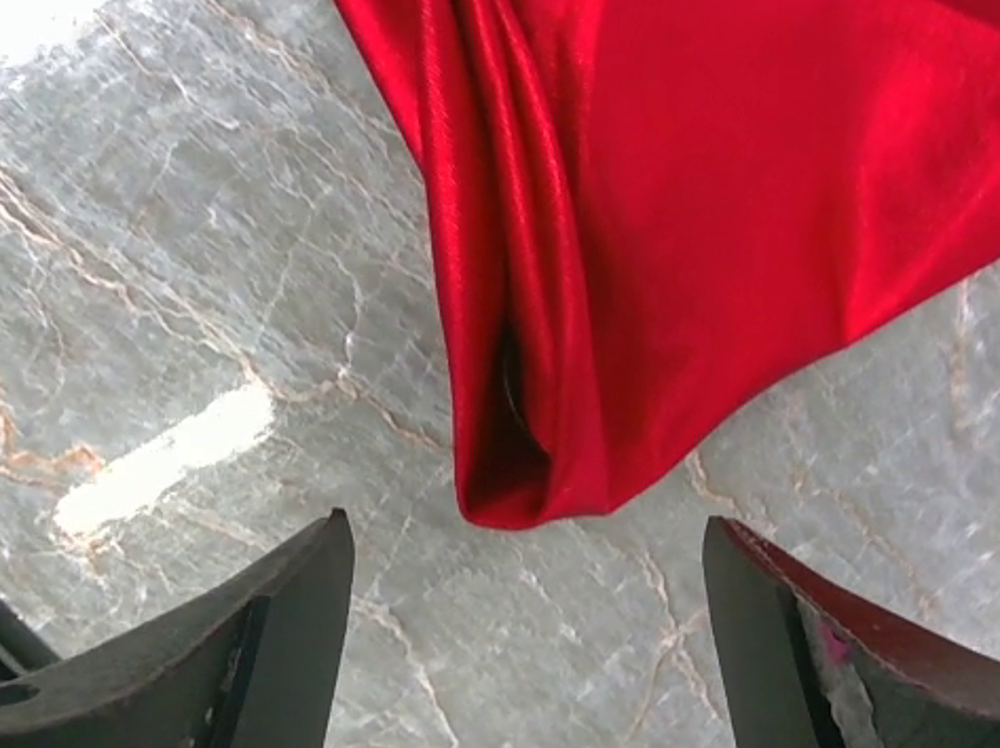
Question: Gripper pointing at the red cloth near (713, 138) with under 2 cm of offset from its axis?
(A) No (B) Yes
Answer: A

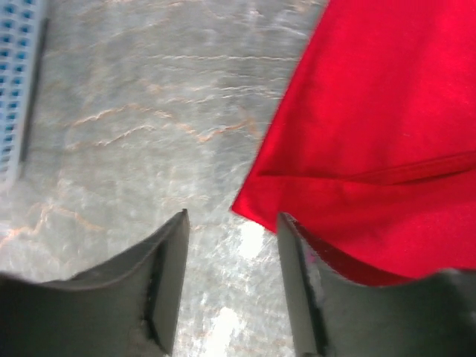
Question: Gripper pointing at the red cloth near (367, 154) with under 4 cm of offset from its axis?
(A) No (B) Yes
Answer: A

